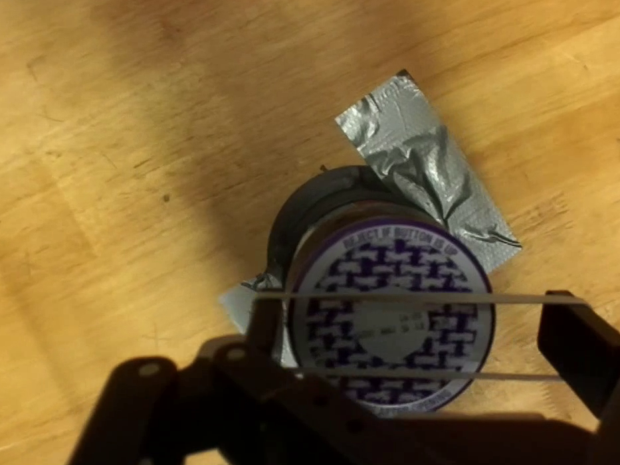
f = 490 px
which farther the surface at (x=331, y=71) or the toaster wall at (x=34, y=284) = no toaster wall in view
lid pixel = (x=395, y=262)
